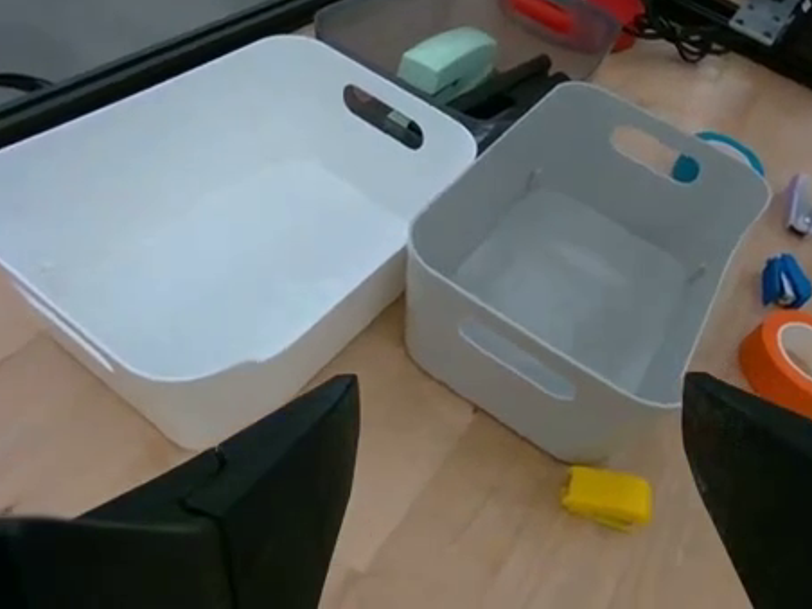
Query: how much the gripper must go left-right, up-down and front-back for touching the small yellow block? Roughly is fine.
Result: Right by 0.05 meters, down by 0.12 meters and forward by 0.12 meters
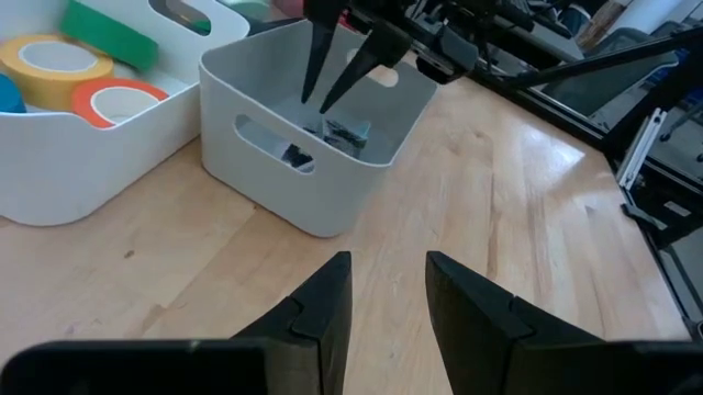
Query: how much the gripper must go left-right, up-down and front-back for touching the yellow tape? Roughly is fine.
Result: Left by 0.22 meters, up by 0.06 meters and forward by 0.16 meters
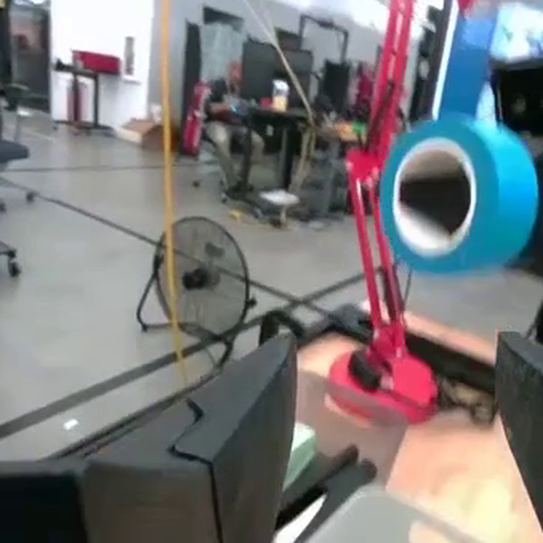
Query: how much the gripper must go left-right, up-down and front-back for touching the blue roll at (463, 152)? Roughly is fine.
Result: Right by 0.03 meters, up by 0.03 meters and forward by 0.10 meters
